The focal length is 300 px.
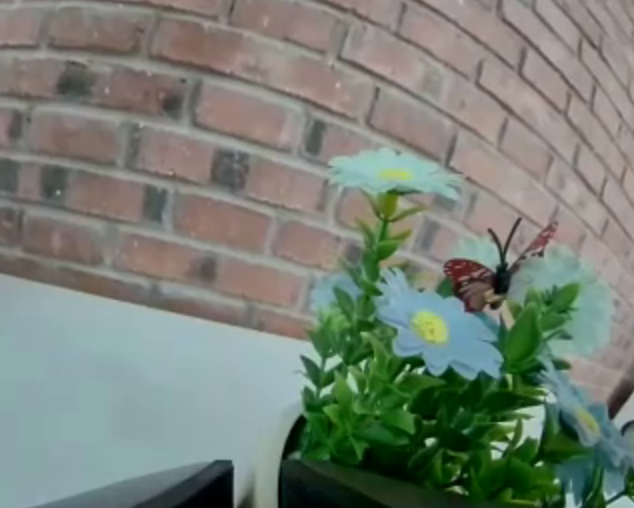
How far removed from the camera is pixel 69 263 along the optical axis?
0.283m

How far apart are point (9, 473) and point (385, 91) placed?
18.22 inches

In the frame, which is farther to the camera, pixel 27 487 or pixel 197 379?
pixel 197 379

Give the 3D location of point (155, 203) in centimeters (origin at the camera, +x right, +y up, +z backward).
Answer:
(-17.2, 6.1, -30.1)

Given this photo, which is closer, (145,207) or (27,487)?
(27,487)

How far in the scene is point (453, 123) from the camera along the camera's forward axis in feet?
1.233

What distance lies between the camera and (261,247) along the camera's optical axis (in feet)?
1.144

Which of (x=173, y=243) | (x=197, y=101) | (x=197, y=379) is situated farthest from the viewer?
(x=173, y=243)

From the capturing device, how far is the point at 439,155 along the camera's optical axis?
38.1 cm

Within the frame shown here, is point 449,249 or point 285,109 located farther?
point 449,249

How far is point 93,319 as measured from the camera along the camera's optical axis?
0.801 feet

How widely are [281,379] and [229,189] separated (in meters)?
0.208

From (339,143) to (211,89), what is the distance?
14.7cm

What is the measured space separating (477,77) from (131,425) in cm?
52.1

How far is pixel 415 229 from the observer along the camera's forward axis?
0.399 metres

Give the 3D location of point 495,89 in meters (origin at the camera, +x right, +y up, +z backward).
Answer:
(0.240, 0.222, -0.380)

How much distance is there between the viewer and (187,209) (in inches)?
12.33

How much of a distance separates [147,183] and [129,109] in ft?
0.265

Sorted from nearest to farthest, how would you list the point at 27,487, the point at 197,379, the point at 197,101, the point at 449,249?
1. the point at 27,487
2. the point at 197,379
3. the point at 197,101
4. the point at 449,249

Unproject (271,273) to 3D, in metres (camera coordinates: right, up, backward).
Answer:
(-0.054, -0.022, -0.360)

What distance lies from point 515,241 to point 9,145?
683 mm

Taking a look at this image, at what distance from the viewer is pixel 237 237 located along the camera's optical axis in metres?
0.338

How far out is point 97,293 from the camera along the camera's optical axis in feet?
0.991
